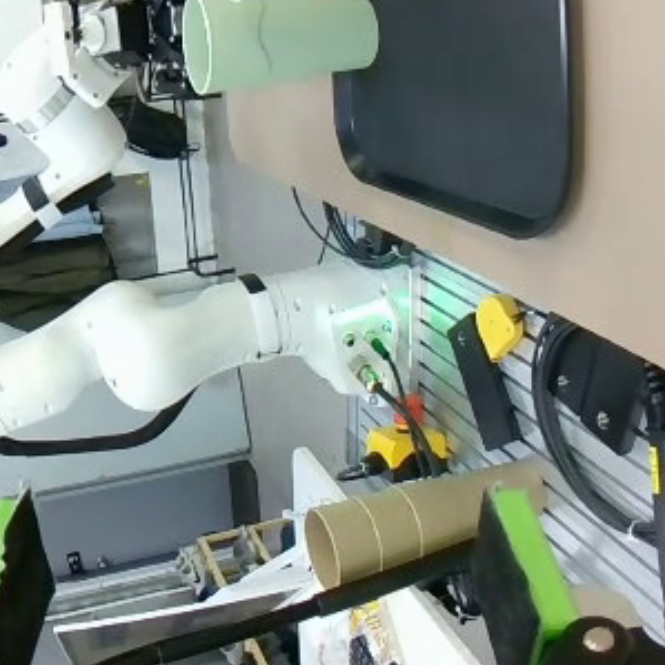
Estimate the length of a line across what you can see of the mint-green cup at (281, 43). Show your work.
Actual span ≈ 17.0 cm
Endpoints: (183, 43), (376, 43)
Apparent span = 376 − 183 = 193 px
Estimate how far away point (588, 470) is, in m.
0.72
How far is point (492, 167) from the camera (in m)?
0.55
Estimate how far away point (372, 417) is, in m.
1.11
